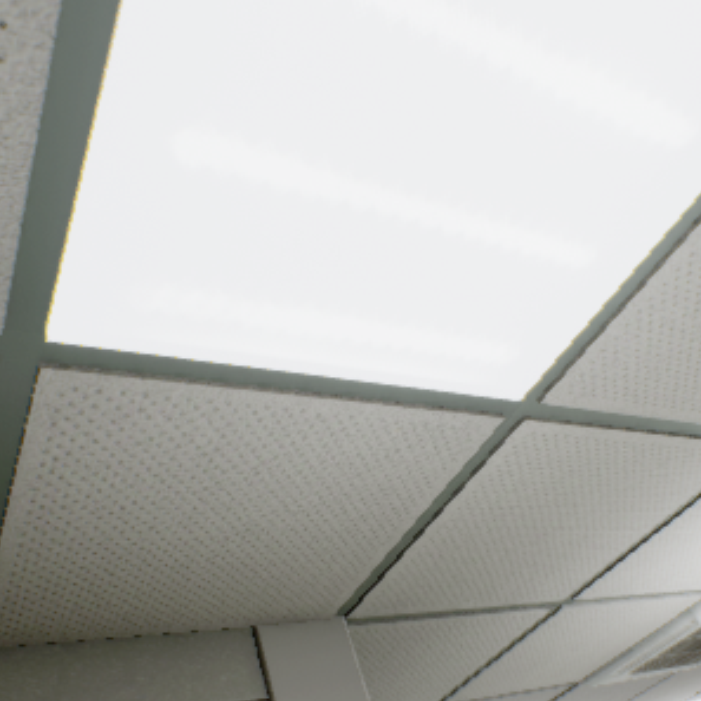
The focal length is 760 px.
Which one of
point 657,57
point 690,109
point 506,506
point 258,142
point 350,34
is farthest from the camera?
point 506,506

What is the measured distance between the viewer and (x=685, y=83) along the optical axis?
1.15m

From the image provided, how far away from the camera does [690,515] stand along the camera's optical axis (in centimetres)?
242

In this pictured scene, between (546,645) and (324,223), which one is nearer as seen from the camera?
(324,223)

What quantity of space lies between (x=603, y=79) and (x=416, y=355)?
21.3 inches

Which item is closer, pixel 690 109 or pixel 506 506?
pixel 690 109

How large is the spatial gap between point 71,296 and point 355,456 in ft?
2.27

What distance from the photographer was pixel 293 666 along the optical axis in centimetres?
202

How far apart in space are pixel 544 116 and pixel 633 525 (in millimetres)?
1634

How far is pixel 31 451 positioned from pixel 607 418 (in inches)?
50.1

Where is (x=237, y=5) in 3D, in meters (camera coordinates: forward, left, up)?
(0.91, 0.12, 0.36)

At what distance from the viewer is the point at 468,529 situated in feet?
6.59

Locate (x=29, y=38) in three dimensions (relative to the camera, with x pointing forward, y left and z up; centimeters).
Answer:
(88, 33, 31)

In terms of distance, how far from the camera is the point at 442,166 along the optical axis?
1134 millimetres

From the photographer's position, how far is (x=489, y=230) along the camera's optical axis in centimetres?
124

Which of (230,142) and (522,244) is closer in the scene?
(230,142)

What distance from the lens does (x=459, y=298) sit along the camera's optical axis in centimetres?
134

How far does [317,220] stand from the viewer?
1.14 metres

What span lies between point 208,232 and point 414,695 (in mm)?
2575

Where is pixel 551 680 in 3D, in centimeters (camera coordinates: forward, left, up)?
(356, -103, -169)

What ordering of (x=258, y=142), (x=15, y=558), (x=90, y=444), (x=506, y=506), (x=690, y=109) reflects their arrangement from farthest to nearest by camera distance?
1. (x=506, y=506)
2. (x=15, y=558)
3. (x=90, y=444)
4. (x=690, y=109)
5. (x=258, y=142)

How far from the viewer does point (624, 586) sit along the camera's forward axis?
277cm

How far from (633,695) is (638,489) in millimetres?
3147
